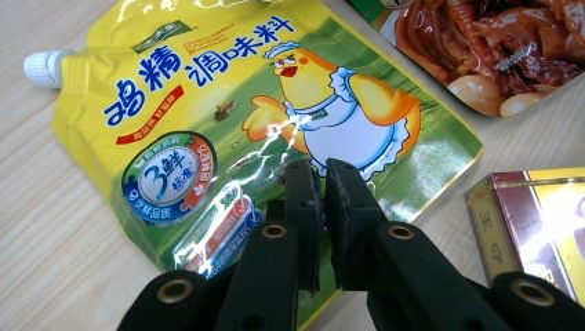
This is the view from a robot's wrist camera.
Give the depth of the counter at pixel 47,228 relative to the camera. 14.3 cm.
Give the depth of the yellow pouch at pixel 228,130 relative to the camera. 12.4 cm.
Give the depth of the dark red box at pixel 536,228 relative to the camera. 9.6 cm.
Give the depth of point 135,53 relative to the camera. 15.6 cm.
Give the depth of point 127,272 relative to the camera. 13.0 cm.
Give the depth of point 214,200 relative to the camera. 11.2 cm.
